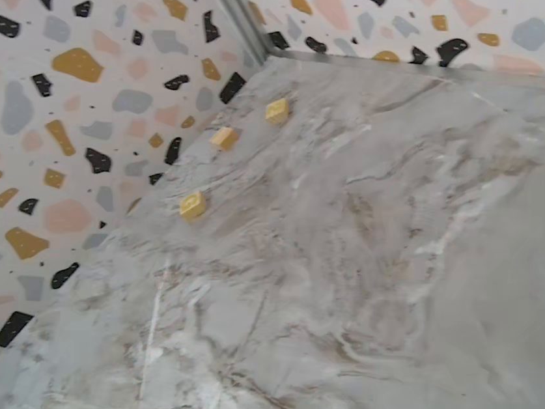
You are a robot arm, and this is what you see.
(1) What distance is the surface at [487, 271] from the camera at?
Solution: 32.5 centimeters
(2) I'd like to know the distance between the surface at [487, 271] and the surface at [323, 221].
Solution: 17.8 centimeters
(3) How far does the surface at [389, 365] sit from the surface at [331, 98]?
Solution: 37.0 centimeters
(4) What's the 3D distance the surface at [369, 40] to the surface at [294, 149]?
Solution: 18.7 centimeters
(5) Estimate how far from the lens the surface at [369, 40] is.
Solution: 61.5 centimeters
(6) The surface at [294, 149] is how far from the camera?
Solution: 56.6 centimeters
